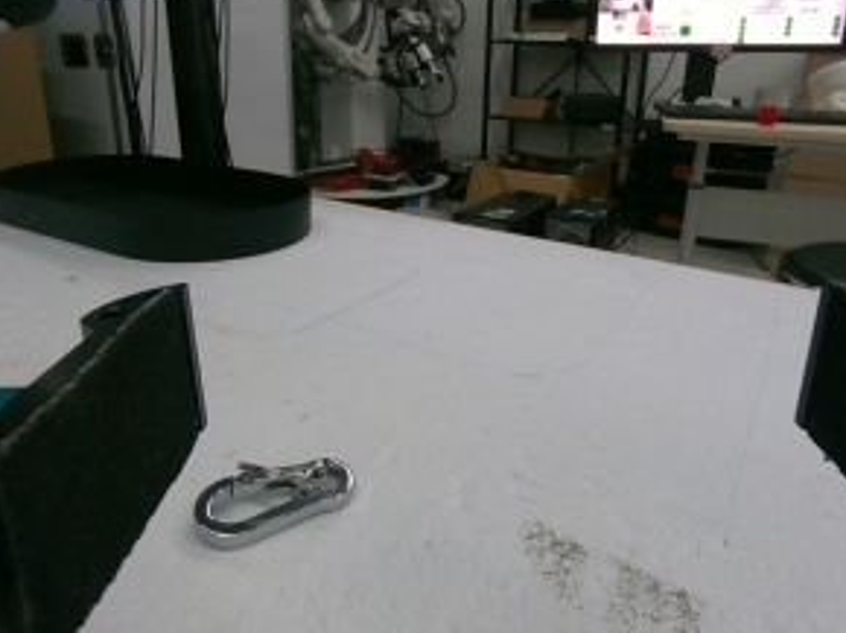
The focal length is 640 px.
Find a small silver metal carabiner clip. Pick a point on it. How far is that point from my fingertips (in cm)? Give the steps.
Where the fingertips would meet: at (481, 319), depth: about 11.2 cm
Small silver metal carabiner clip: at (316, 479), depth: about 20.1 cm
Forward = object depth - fingertip depth = 20.1 - 11.2 = 8.9 cm
Right of the fingertips: about -4.5 cm
Down from the fingertips: about 5.6 cm
Total distance = sqrt(forward^2 + right^2 + down^2) = sqrt(8.9^2 + (-4.5)^2 + 5.6^2) = 11.4 cm
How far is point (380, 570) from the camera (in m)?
0.174
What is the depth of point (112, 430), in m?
0.073
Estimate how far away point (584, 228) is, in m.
1.766
